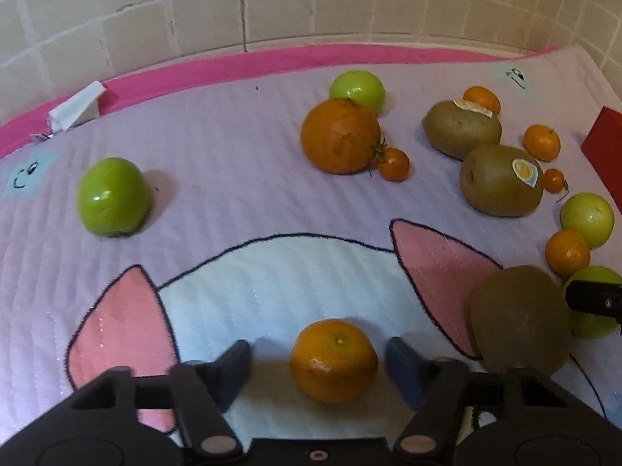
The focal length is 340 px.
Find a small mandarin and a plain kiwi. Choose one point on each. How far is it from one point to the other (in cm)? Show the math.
Small mandarin: pixel (334, 361), depth ≈ 14.0 cm
Plain kiwi: pixel (521, 319), depth ≈ 14.5 cm
Difference in the image plane ≈ 9.3 cm
Depth difference = 14.5 − 14.0 = 0.5 cm
Total distance = √(difference in the image plane² + depth difference²) = √(9.3² + 0.5²) = 9.3 cm
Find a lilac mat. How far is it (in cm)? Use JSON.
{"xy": [234, 163], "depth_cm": 23.7}
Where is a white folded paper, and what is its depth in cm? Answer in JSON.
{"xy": [76, 108], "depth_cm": 24.2}
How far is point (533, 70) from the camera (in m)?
0.360
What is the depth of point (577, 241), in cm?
19.1
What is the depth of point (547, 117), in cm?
32.4
